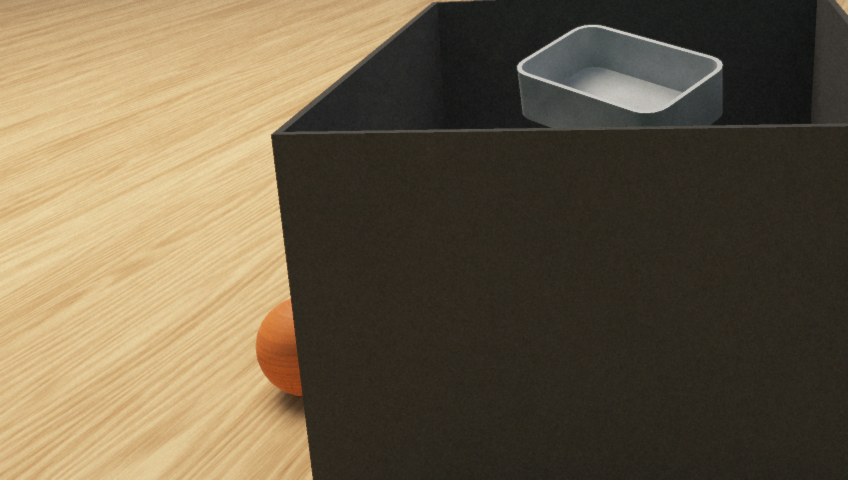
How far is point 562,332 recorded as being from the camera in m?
0.54

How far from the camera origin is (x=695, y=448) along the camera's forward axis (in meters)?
0.55

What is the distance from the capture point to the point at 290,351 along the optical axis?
715 millimetres

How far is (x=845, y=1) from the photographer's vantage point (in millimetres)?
2032

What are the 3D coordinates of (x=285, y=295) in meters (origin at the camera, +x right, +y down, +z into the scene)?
(-0.114, 0.046, 0.919)

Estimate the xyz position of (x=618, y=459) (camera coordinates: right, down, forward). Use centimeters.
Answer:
(9.8, 11.1, 56.2)

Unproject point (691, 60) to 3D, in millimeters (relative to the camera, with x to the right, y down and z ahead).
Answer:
(177, -119, 737)

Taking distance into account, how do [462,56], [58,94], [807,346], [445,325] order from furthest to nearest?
[58,94] > [462,56] > [445,325] > [807,346]

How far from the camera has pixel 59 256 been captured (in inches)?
41.20

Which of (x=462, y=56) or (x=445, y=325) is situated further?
(x=462, y=56)

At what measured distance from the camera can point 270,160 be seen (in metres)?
1.30

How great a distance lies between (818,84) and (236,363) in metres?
0.47

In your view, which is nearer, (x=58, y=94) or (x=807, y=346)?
(x=807, y=346)

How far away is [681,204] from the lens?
1.669 feet

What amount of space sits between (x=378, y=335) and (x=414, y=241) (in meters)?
0.06

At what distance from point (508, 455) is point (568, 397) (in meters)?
0.05

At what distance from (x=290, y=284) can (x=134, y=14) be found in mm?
2109

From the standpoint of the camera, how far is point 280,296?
0.92m

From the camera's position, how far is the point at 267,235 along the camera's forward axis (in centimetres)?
106.1

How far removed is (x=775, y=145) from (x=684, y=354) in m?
0.11

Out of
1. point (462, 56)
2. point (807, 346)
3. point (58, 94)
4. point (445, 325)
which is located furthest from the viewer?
point (58, 94)

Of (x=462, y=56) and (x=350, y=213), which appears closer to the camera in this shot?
(x=350, y=213)

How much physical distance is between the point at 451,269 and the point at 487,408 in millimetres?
77
